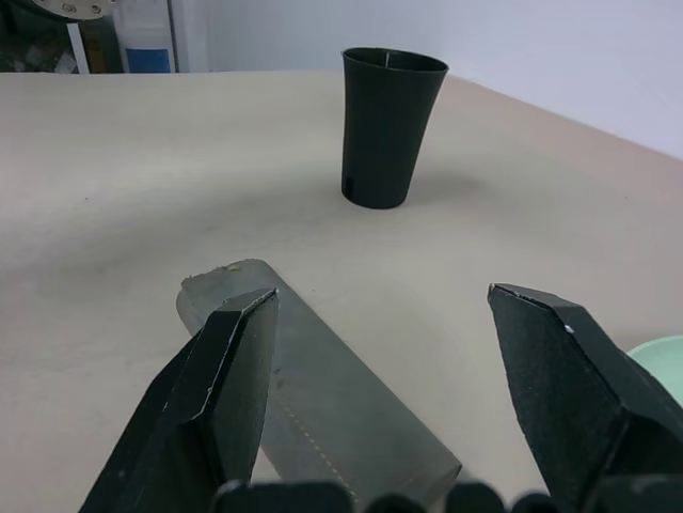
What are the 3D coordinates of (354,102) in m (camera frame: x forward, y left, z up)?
(0.260, -0.011, 0.097)

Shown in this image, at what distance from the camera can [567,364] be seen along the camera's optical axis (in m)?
0.067

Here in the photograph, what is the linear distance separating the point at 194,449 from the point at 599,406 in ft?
0.190

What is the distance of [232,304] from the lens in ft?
0.269

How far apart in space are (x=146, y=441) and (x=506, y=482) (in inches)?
3.26

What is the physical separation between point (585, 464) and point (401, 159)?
0.762 feet

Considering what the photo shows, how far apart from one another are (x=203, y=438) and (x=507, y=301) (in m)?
0.065

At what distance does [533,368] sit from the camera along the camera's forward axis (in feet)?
0.254

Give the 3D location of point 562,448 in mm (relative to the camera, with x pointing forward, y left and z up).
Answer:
(67, -37, -31)

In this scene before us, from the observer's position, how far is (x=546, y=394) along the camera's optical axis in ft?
0.237

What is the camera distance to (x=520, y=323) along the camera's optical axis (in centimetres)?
8.3

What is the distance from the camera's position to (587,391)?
0.204 feet

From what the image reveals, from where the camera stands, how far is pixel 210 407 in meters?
0.058

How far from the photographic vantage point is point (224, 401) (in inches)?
2.43

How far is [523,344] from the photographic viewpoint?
8.2 cm

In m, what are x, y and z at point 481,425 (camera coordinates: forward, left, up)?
(0.111, -0.039, -0.045)
